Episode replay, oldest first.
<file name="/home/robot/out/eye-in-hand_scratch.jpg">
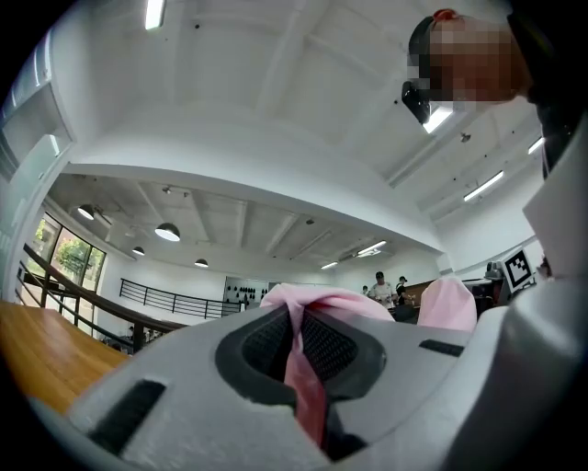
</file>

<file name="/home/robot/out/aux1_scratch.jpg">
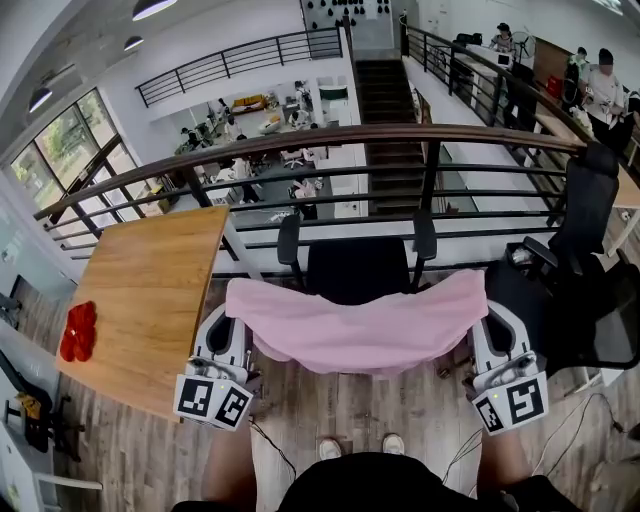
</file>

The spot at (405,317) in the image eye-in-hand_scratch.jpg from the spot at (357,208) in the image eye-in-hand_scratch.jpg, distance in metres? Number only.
1.5
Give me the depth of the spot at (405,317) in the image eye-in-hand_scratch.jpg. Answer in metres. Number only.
1.2
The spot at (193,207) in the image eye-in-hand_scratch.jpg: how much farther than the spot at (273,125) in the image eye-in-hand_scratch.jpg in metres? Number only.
1.8
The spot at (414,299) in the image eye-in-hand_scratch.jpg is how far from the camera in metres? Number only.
3.7
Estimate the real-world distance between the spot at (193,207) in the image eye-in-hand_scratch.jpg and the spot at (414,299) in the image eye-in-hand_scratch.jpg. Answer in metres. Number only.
8.0
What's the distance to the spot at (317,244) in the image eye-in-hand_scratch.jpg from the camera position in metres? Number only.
5.8
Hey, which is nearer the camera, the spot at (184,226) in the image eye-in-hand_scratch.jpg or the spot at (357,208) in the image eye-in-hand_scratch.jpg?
spot at (357,208) in the image eye-in-hand_scratch.jpg
